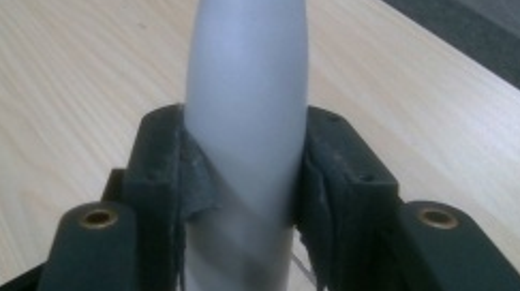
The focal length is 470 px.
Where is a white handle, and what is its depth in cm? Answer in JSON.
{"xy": [242, 112], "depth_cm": 8.5}
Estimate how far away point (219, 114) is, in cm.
8.7
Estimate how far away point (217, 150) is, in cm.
8.9
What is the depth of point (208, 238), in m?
0.094
